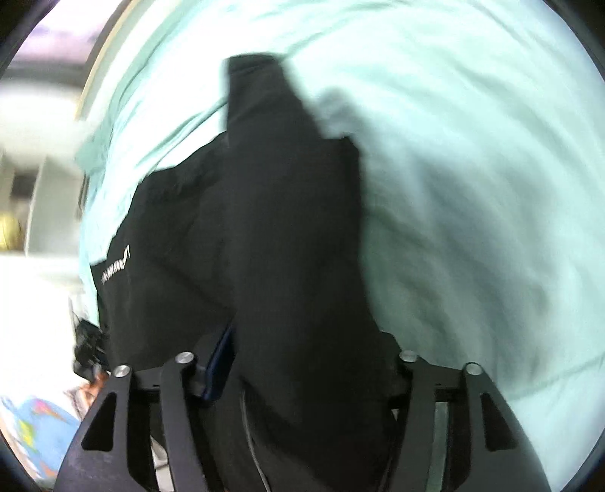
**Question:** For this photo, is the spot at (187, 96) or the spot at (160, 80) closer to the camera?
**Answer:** the spot at (187, 96)

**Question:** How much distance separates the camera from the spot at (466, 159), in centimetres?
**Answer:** approximately 8.7 centimetres

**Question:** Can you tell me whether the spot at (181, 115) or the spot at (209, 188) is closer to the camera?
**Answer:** the spot at (209, 188)

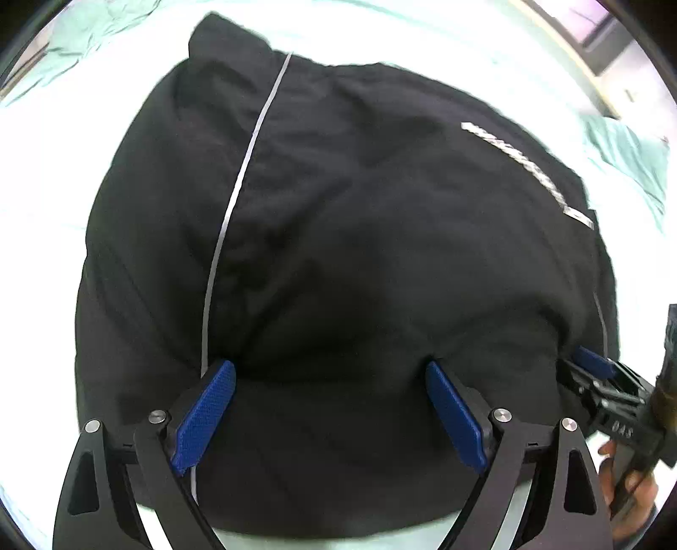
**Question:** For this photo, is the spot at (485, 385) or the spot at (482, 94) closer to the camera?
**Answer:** the spot at (485, 385)

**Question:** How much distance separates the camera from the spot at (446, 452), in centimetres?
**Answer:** approximately 10.5 centimetres

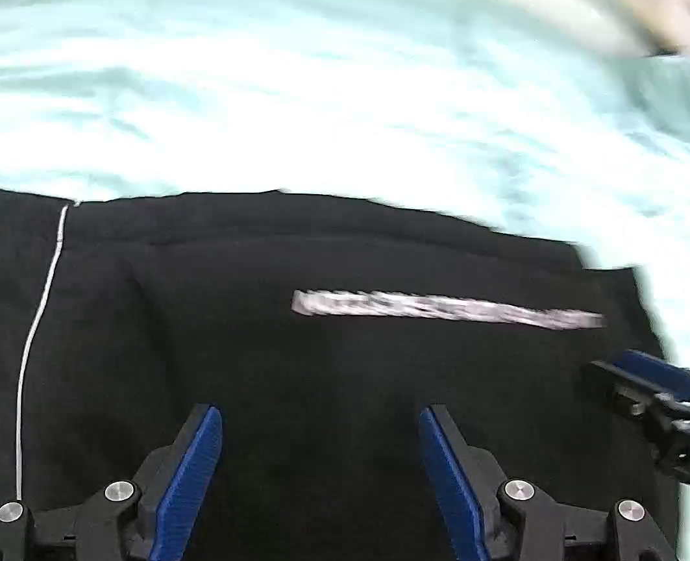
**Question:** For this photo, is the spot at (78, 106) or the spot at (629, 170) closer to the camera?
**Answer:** the spot at (78, 106)

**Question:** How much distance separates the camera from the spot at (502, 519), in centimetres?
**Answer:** approximately 6.7 centimetres

